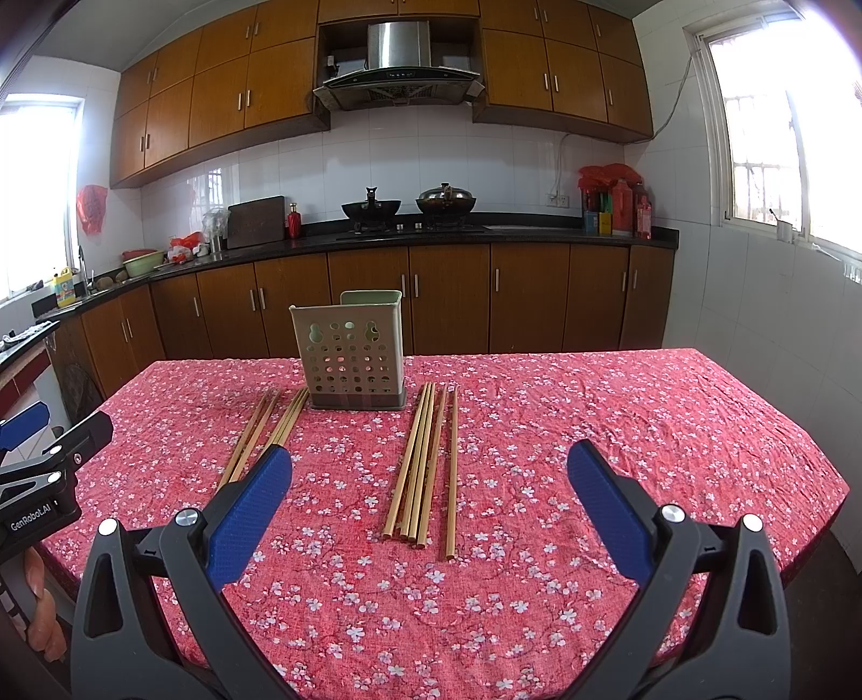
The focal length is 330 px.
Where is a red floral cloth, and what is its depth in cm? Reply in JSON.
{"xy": [351, 613], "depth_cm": 17.4}
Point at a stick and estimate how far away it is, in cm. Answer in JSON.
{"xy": [417, 419], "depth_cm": 39.5}
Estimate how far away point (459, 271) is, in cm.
150.6
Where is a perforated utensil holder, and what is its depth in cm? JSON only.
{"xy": [351, 351], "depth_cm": 39.0}
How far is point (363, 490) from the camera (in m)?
0.29
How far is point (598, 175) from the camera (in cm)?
169.3
